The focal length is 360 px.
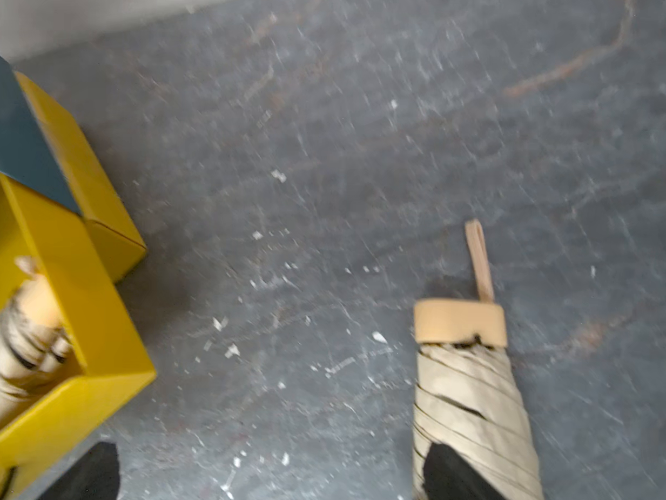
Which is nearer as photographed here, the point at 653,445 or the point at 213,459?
the point at 653,445

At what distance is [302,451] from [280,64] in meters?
0.315

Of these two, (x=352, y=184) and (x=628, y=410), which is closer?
(x=628, y=410)

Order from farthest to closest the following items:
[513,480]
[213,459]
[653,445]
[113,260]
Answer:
[113,260] → [213,459] → [653,445] → [513,480]

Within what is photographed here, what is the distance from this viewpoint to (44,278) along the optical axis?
166 millimetres

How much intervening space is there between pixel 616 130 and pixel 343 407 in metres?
0.257

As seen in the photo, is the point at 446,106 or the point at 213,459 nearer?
the point at 213,459

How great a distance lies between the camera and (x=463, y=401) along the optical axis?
8.15 inches

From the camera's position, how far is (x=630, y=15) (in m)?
0.304

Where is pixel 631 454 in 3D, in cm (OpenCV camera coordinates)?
(16.1, 10.5, 22.8)

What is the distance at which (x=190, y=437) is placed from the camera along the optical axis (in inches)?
10.33

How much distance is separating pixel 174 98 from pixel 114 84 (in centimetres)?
9.0

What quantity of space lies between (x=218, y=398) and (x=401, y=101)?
26.7 centimetres

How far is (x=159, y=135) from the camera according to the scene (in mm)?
350

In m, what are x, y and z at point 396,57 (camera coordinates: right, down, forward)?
(0.052, -0.156, 0.329)

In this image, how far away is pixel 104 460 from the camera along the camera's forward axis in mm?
77

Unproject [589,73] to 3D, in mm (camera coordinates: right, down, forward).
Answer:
(181, -119, 296)

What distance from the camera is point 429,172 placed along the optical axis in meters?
0.293

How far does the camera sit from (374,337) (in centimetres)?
26.4

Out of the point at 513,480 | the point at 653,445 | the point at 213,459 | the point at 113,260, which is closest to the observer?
the point at 513,480

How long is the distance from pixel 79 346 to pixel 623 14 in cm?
41.6

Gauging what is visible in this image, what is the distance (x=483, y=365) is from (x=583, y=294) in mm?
87

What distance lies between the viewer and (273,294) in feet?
0.934
